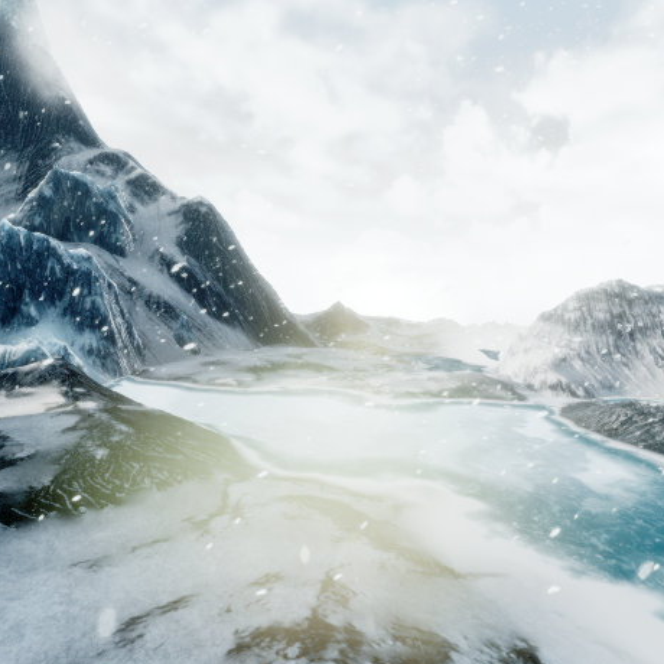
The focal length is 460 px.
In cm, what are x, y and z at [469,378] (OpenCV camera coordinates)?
(550, 191, 1780)

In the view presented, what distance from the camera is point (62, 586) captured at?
447 cm

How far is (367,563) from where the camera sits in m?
4.74

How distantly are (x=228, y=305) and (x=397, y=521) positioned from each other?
26.1 m

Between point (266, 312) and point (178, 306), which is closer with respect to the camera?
point (178, 306)

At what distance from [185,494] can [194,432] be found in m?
3.24

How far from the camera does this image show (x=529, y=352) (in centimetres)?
2179

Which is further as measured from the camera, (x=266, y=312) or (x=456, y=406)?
(x=266, y=312)

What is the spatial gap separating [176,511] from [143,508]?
47 cm

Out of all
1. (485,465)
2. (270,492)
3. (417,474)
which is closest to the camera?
(270,492)

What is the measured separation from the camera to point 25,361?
15404 mm

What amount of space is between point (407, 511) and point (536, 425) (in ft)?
28.0

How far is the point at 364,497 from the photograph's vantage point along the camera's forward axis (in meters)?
6.93

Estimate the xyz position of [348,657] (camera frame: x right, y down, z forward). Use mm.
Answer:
(128, 2417, 3227)

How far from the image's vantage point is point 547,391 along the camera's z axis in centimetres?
1751

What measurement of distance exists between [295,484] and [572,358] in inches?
662

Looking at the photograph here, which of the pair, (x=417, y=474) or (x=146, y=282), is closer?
(x=417, y=474)

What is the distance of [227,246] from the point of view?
34247 mm

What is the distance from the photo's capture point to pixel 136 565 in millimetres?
4861

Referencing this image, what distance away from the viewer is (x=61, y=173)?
90.7 feet

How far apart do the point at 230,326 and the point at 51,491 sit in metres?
23.3

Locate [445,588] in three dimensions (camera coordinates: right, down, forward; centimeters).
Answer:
(118, 266, 449)

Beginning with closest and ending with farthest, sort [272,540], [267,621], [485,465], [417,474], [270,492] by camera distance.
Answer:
1. [267,621]
2. [272,540]
3. [270,492]
4. [417,474]
5. [485,465]
